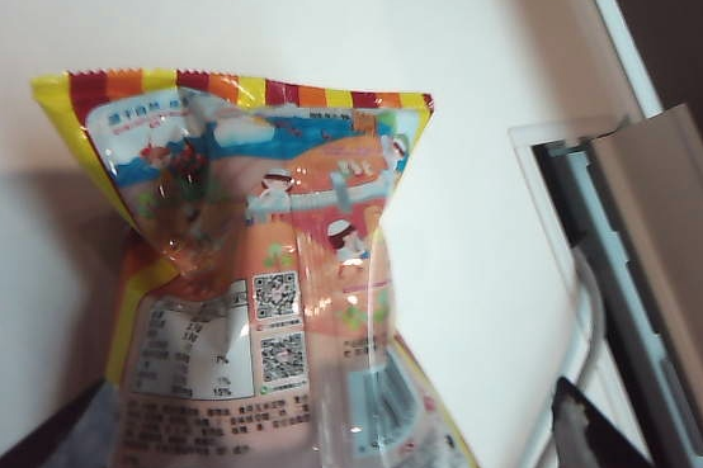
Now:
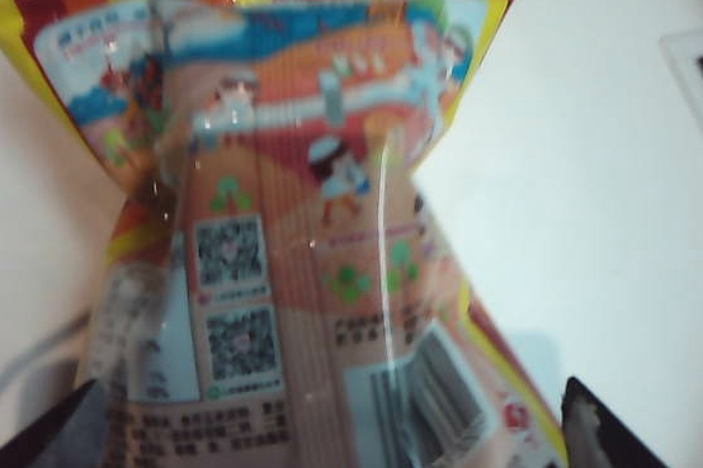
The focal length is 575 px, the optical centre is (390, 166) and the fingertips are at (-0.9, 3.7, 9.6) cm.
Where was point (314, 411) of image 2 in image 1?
[327, 401]
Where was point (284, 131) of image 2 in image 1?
[311, 213]
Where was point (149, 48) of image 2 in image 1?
[186, 133]
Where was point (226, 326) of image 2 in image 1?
[273, 345]
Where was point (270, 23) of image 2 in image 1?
[290, 129]
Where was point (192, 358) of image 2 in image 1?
[250, 367]
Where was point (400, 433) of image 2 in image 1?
[378, 413]
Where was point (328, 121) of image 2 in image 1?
[340, 208]
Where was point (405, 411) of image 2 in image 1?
[381, 399]
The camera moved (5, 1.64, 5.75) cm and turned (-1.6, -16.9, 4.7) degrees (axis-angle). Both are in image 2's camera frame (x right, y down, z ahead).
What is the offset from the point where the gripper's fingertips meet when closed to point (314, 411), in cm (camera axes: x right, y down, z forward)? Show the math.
In image 1: (327, 401)
Lens distortion: small
Corrected for the turn = (327, 401) rotated by (1.6, 16.9, -4.7) degrees = (517, 383)
Shift in x = 517 - 314 = 203 px
Pixels from centre = 517 - 390 = 127 px
Depth = (focal length · move right - pixels from centre · move ahead) / shift = (575 · 5 - 127 · 5.75) / 203 = (2875 - 730.25) / 203 = 2144.75 / 203 = 10.6 cm
Right of the camera = (x - centre x) · depth / focal length = (314 - 390) · 10.6 / 575 = -1.4 cm
Down from the camera = (y - centre y) · depth / focal length = (411 - 166) · 10.6 / 575 = 4.5 cm
Offset = (right, down, depth) - fingertips = (-1.4, 4.5, 10.6) - (-0.9, 3.7, 9.6) = (-0.5, 0.8, 1.0) cm
Is that point where the fingertips would close? maybe
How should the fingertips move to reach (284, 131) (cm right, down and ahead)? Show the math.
In image 1: (311, 213)
Lens distortion: small
Corrected for the turn = (311, 213) rotated by (1.6, 16.9, -4.7) degrees = (485, 196)
Shift in x = 485 - 284 = 201 px
Pixels from centre = 485 - 390 = 95 px
Depth = (focal length · move right - pixels from centre · move ahead) / shift = (575 · 5 - 95 · 5.75) / 201 = (2875 - 546.25) / 201 = 2328.75 / 201 = 11.6 cm
Right of the camera = (x - centre x) · depth / focal length = (284 - 390) · 11.6 / 575 = -2.1 cm
Down from the camera = (y - centre y) · depth / focal length = (131 - 166) · 11.6 / 575 = -0.7 cm
Offset = (right, down, depth) - fingertips = (-2.1, -0.7, 11.6) - (-0.9, 3.7, 9.6) = (-1.2, -4.4, 2.0) cm
Is that point where the fingertips would close? no
